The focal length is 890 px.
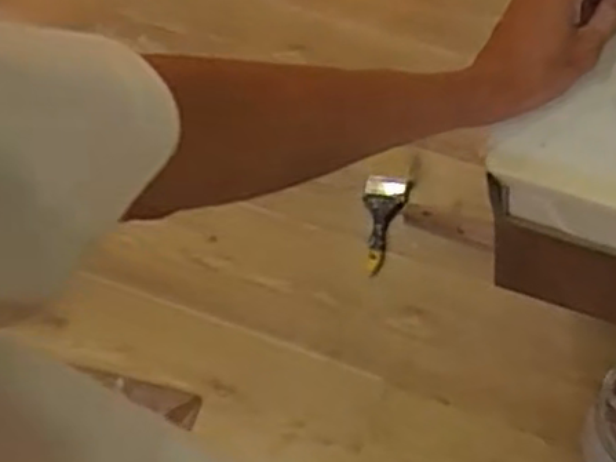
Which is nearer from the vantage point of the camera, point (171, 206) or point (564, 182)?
point (171, 206)

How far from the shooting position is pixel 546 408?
1282 millimetres

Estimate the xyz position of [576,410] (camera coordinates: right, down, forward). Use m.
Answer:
(0.394, 0.264, 1.267)

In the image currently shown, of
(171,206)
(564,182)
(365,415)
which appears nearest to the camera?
(171,206)

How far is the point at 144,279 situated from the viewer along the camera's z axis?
4.858 feet

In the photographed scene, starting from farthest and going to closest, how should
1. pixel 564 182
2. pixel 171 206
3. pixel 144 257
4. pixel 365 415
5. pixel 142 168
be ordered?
pixel 144 257, pixel 365 415, pixel 564 182, pixel 171 206, pixel 142 168

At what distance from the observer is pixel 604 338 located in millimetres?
1292

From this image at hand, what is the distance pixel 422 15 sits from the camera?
1807mm

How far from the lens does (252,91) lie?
18.68 inches

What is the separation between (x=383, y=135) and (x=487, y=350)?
2.934 feet

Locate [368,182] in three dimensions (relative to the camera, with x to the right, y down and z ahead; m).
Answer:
(0.104, -0.080, 1.494)

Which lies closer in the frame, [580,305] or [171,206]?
[171,206]

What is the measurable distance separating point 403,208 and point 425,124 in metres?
0.929

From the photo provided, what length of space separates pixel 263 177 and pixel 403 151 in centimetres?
106.1

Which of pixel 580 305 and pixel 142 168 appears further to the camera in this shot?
pixel 580 305

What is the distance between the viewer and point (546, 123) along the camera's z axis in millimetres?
597

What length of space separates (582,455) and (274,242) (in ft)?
1.963

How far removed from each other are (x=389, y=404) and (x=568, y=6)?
0.885 metres

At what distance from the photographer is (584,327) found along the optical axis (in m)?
1.317

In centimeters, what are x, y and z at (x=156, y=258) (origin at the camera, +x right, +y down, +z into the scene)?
(-23.8, 4.5, 150.2)

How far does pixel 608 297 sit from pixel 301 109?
353 millimetres

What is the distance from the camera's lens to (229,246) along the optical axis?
150.8 cm

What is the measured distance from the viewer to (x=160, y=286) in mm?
1480
